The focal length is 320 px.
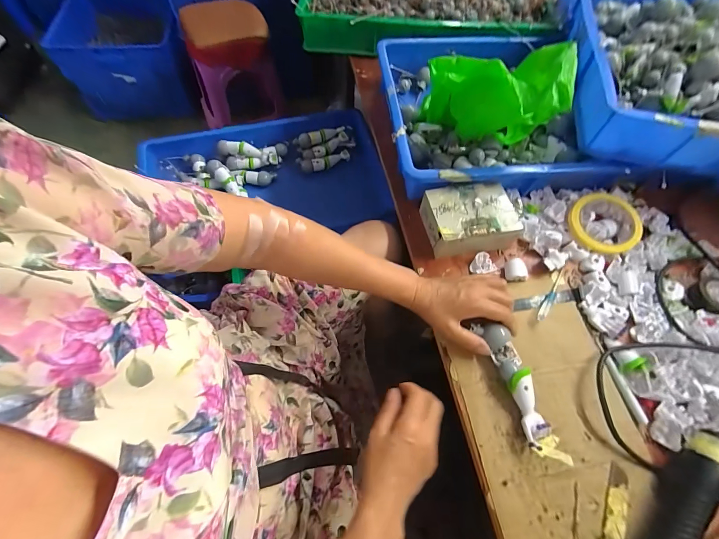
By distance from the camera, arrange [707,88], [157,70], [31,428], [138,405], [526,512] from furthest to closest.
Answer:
[157,70] > [707,88] > [526,512] > [138,405] > [31,428]

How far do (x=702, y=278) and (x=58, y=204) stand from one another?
28.75 inches

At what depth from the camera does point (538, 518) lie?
0.338 m

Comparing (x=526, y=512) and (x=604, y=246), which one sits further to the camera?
(x=604, y=246)

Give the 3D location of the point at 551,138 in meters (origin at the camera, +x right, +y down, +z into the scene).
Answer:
(0.318, -0.217, 0.535)

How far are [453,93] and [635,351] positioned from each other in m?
0.448

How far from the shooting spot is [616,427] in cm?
38.0

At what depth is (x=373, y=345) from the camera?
0.929 meters

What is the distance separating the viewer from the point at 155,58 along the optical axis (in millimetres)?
1541

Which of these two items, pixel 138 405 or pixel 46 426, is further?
pixel 138 405

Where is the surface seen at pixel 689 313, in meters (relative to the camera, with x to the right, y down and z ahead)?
(0.450, 0.059, 0.440)

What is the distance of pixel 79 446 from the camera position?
0.494ft

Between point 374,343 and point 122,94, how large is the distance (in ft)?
5.860

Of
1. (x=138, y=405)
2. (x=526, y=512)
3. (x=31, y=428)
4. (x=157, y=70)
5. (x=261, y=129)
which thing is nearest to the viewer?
(x=31, y=428)

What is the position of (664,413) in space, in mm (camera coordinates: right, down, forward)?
(358, 169, 380)

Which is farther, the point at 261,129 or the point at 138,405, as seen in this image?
the point at 261,129

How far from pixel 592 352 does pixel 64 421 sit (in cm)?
51.4

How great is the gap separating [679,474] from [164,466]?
1.612 feet

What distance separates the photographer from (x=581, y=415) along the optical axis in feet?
1.269

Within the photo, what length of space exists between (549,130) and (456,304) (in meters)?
0.369

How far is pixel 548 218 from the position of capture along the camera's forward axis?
50.9cm

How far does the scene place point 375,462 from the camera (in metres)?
0.334

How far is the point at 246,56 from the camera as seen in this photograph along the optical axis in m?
1.227
